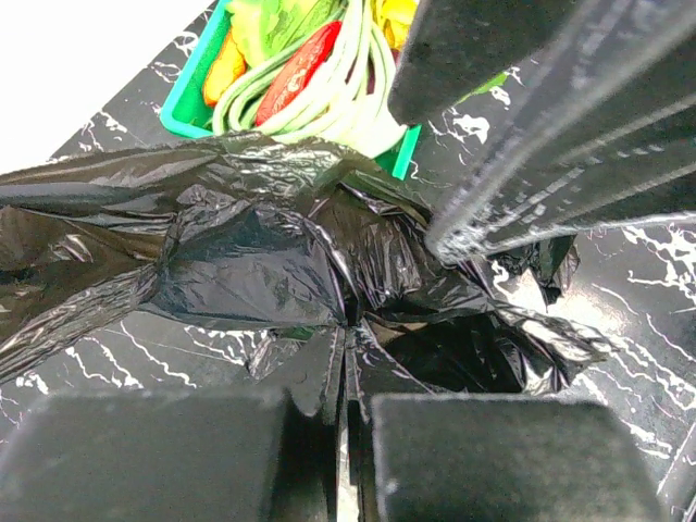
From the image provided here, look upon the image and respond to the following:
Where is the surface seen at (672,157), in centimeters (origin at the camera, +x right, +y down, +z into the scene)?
(5.9, -2.0, 7.7)

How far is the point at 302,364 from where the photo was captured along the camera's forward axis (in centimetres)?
9.1

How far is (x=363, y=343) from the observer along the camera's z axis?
110 millimetres

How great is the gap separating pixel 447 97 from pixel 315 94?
281mm

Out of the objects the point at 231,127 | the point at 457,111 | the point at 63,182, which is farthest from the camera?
the point at 457,111

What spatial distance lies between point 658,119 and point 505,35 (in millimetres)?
60

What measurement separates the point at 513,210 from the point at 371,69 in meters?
0.368

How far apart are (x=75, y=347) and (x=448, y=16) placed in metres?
0.454

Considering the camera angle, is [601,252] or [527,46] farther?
[601,252]

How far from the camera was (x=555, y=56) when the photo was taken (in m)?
0.066

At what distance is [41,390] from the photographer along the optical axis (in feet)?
1.339

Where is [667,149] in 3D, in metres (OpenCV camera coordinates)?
(0.056, -0.020, 0.074)

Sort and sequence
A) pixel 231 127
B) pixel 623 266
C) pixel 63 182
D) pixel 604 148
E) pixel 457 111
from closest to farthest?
pixel 604 148, pixel 63 182, pixel 231 127, pixel 623 266, pixel 457 111

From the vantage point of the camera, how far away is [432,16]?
109 mm

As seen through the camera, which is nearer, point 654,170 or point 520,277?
point 654,170

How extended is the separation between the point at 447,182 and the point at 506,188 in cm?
39.7

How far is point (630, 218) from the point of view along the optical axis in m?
0.090

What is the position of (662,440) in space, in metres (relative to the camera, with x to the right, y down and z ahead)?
(0.300, 0.169, 0.402)

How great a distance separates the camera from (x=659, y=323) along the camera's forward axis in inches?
16.90

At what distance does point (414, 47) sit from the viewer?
11.5 cm

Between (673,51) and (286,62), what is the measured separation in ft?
1.484

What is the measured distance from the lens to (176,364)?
0.415 metres

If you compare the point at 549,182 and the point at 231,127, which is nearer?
the point at 549,182
